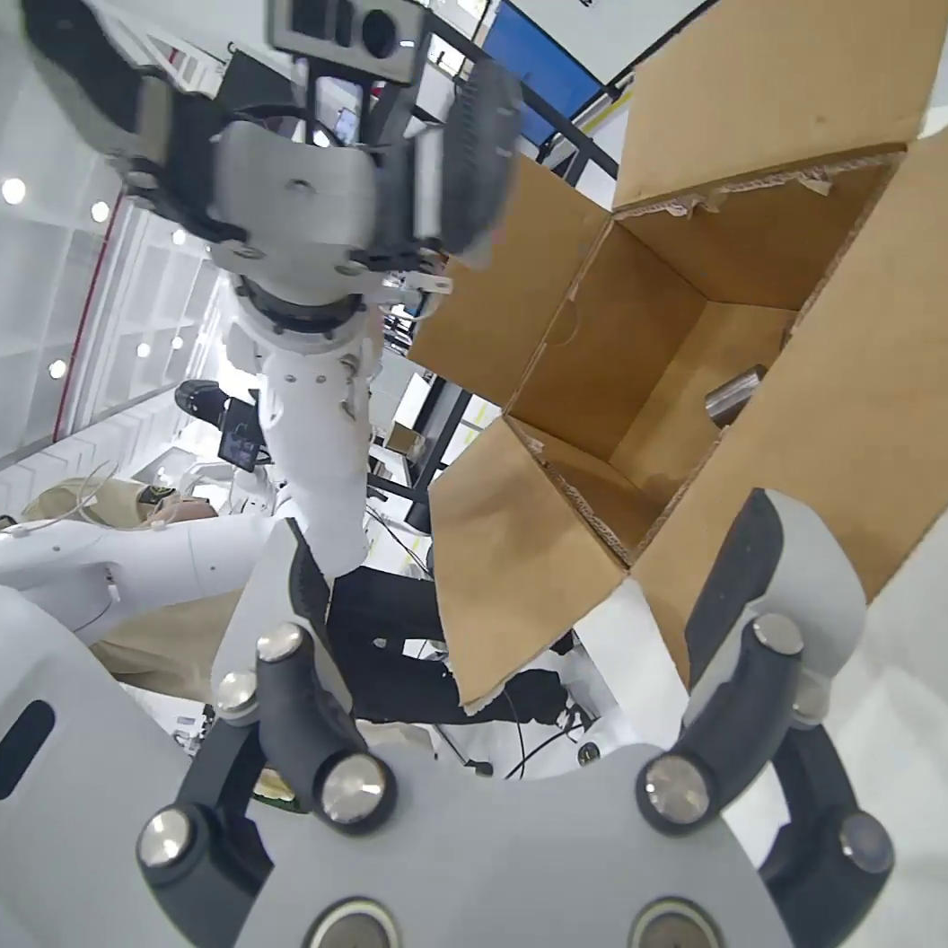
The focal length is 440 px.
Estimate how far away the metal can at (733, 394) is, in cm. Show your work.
True size ~ 6.2 cm
Edges: (710, 418), (762, 366)
Size in the image = sqrt((762 - 710)**2 + (418 - 366)**2) = 74 px
Depth = focal length * true size / size in the image = 440 * 6.2 / 74 = 36.9 cm
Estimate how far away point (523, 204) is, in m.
0.42
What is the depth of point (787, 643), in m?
0.07
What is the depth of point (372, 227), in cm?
17.1
